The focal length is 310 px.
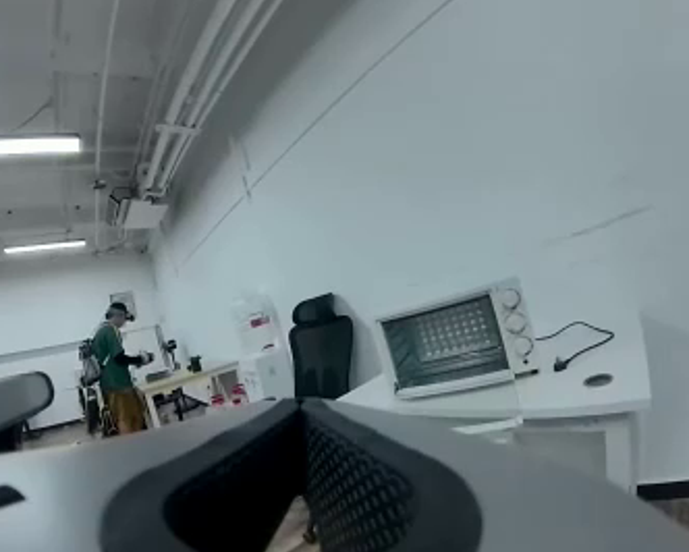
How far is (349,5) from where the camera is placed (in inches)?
54.35

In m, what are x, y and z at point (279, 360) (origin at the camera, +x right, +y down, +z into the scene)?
(-0.476, 0.631, 2.258)

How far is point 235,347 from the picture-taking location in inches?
121.44

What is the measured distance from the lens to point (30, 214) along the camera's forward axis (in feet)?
10.460

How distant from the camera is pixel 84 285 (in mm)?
4362

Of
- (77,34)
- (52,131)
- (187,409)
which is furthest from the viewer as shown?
(187,409)

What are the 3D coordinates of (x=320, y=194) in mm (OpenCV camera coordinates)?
(-138, -490, 1817)

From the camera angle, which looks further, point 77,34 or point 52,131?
point 52,131

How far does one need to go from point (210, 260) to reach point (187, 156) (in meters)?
1.385

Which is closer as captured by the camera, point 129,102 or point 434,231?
point 434,231

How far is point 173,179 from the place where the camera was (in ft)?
12.898

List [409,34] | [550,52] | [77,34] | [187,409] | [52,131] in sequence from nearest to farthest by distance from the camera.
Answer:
[550,52] → [409,34] → [77,34] → [52,131] → [187,409]

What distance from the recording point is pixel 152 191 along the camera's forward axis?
9.960 ft

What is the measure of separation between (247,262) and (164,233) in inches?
112.49

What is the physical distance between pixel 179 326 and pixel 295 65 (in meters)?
4.410

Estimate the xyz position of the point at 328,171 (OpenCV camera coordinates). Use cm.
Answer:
(-8.3, -60.6, 173.9)

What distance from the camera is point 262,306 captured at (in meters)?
2.346

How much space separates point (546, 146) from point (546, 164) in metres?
0.065

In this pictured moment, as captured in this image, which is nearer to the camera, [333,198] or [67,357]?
[333,198]

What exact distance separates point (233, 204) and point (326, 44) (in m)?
1.591

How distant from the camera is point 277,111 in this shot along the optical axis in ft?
6.524

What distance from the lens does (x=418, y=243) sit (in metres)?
1.420

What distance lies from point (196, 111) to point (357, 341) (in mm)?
2023
